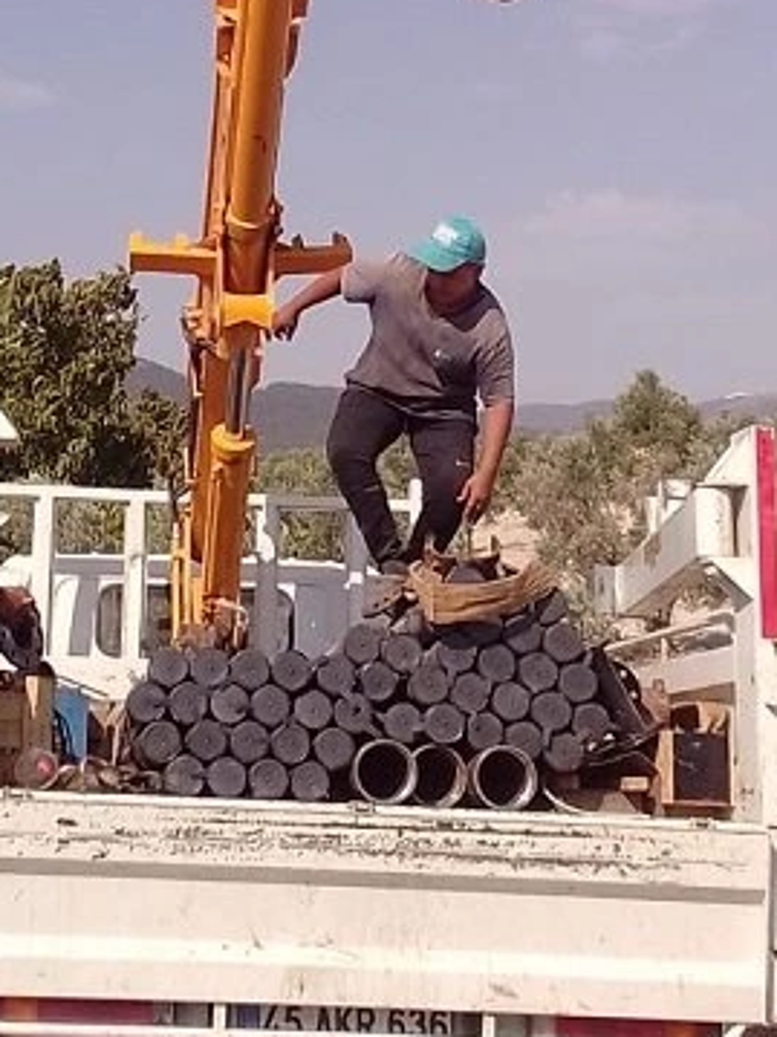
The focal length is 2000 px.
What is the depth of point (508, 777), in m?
5.80
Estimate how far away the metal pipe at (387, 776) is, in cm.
580.9
